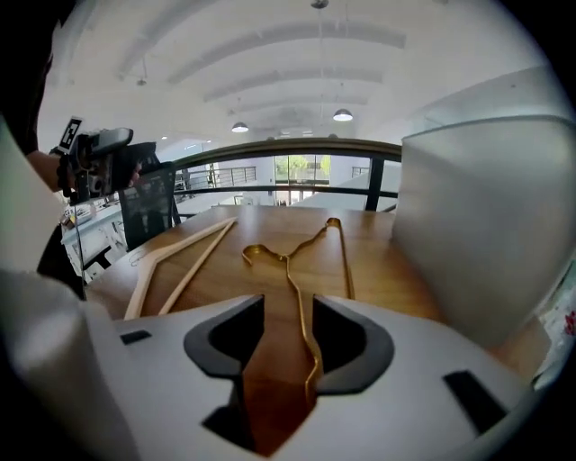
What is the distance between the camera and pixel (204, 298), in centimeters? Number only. 16.0
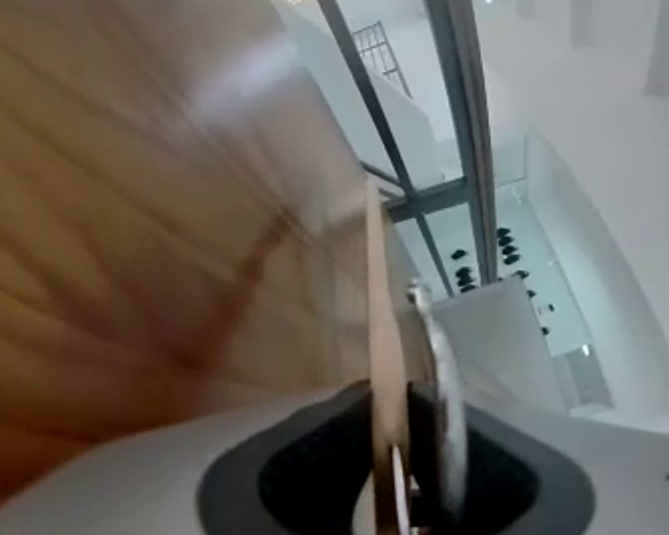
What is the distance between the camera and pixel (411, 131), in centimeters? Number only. 226.7
